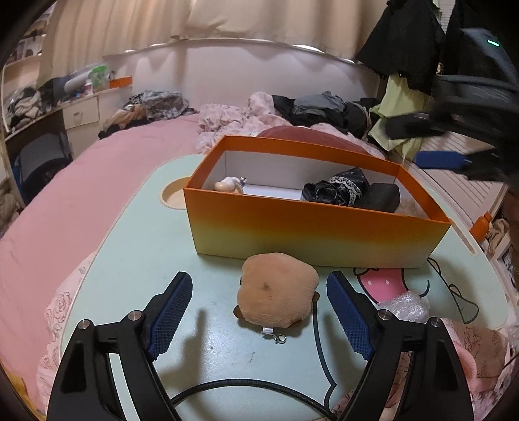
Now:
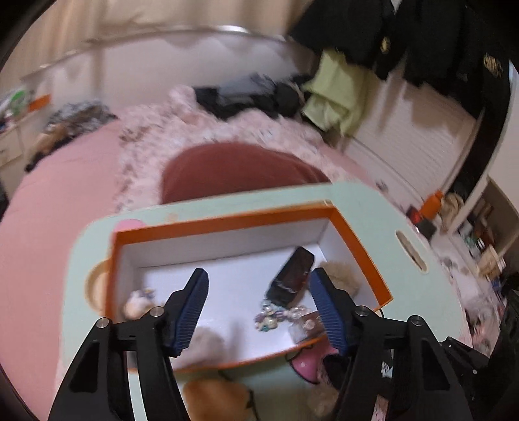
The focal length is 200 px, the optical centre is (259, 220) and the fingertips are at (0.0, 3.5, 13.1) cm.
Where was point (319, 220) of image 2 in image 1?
[388, 175]
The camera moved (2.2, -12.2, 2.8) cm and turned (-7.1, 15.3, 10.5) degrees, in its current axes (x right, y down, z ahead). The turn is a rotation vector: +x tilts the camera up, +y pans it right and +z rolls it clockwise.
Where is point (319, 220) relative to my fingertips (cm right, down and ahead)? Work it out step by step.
Match in image 1: (388, 175)
Lens distortion: too large to triangulate
Estimated depth ≈ 22.7 cm
Right of the camera ≈ 7.1 cm
Down from the camera ≈ 0.0 cm
Offset = (right, down, depth) - fingertips = (7.1, 0.0, 22.7) - (0.0, 3.5, 13.1) = (7.1, -3.5, 9.6) cm
Would closing now pinch that exact spot? no
